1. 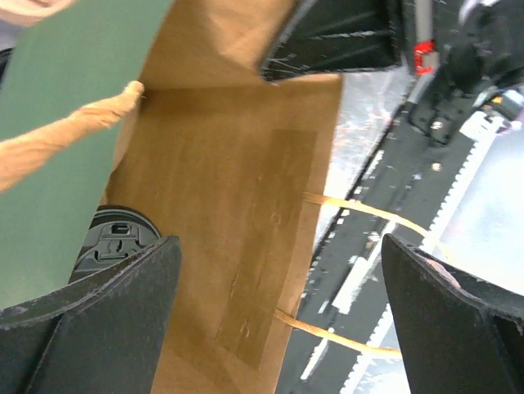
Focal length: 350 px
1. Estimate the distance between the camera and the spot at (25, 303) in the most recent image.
Around 0.085 m.
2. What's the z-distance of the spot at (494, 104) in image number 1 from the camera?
0.469 m or so.
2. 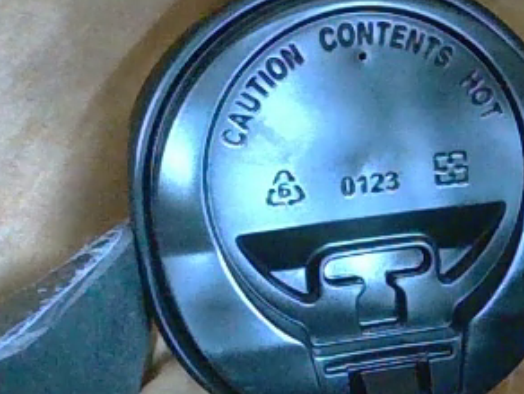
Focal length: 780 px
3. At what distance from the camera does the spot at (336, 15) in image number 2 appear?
About 0.114 m from the camera.
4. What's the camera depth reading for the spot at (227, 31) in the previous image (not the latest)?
It's about 0.184 m away.
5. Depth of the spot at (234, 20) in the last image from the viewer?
About 0.115 m from the camera.
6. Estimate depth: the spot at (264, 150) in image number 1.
The camera is 0.247 m from the spot at (264, 150) in image number 1.
